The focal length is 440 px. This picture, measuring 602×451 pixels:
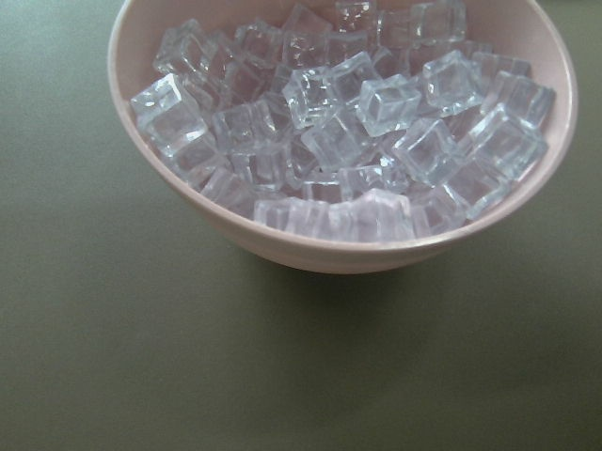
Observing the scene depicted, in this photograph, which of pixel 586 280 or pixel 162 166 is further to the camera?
pixel 586 280

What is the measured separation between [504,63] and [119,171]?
0.232 m

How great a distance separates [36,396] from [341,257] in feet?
0.576

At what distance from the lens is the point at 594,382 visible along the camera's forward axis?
0.734 ft

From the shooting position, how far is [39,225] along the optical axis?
264 millimetres

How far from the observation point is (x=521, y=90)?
209 millimetres

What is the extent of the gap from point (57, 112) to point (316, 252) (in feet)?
0.783

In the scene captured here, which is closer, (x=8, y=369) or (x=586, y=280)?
(x=8, y=369)

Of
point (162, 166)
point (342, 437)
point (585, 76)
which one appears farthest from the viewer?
point (585, 76)

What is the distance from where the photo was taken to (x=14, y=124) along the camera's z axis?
29.8 centimetres

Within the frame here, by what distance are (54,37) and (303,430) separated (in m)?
0.336

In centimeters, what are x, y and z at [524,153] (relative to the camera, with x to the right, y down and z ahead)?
(10.1, -3.4, 19.8)

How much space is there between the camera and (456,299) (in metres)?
0.243

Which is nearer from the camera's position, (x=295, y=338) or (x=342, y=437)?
(x=342, y=437)

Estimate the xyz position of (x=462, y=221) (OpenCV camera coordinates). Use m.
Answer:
(0.073, -0.003, 0.199)

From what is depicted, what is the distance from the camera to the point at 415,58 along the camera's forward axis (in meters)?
0.262

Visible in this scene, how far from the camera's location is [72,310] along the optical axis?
0.790 ft

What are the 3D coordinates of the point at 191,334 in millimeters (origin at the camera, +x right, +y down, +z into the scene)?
(-59, 57, 235)

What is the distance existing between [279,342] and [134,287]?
8.8cm

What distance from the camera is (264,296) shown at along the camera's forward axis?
244 millimetres

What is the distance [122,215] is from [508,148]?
216 millimetres

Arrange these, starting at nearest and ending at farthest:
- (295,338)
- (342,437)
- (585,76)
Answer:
1. (342,437)
2. (295,338)
3. (585,76)

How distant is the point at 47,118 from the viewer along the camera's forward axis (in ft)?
0.984
